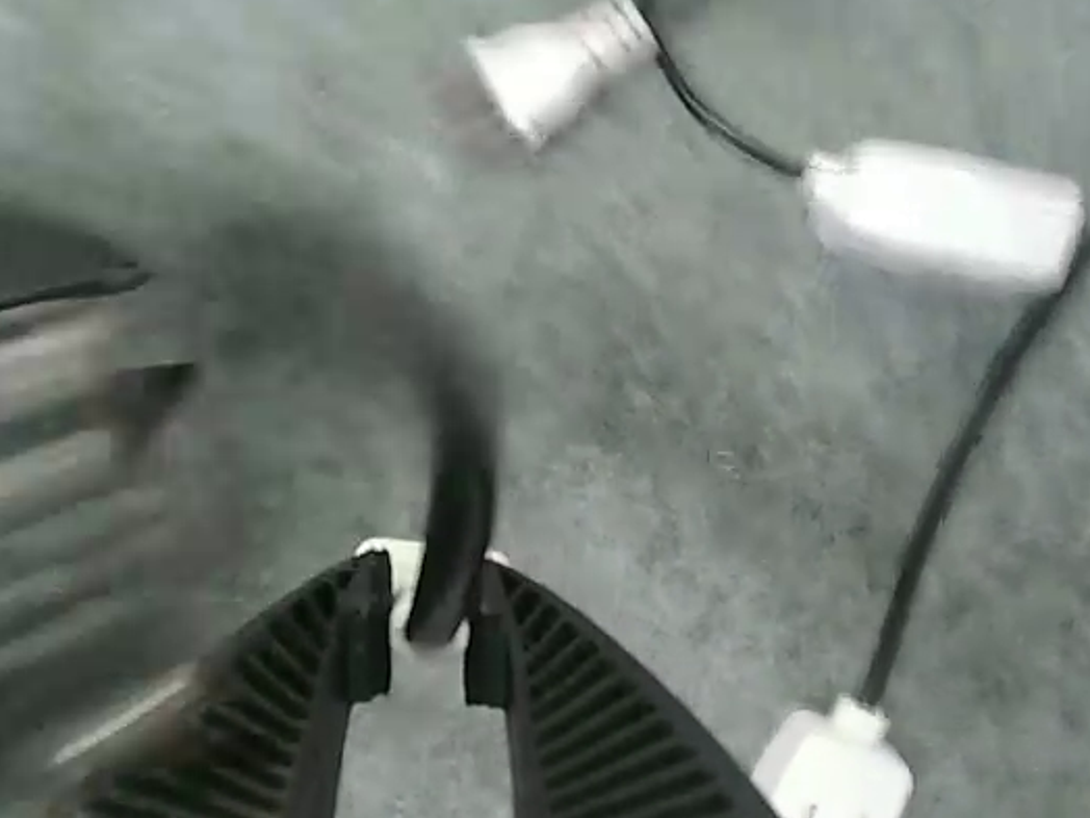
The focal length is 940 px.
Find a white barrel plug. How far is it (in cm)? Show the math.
Pixel: (558, 61)
Opposite edges: (488, 102), (638, 12)
Apparent size = sqrt((638 - 488)^2 + (102 - 12)^2) = 175 px
Real size ≈ 4.2 cm
Depth = focal length * real size / apparent size = 940 * 4.2 / 175 = 22.6 cm
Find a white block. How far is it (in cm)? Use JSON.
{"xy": [947, 211], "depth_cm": 20.4}
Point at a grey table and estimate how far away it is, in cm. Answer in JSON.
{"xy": [643, 456], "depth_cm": 23.6}
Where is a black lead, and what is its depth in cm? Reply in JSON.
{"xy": [947, 498], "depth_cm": 23.5}
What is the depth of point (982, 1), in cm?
22.9
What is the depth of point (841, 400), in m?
0.234
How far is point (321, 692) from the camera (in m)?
0.104
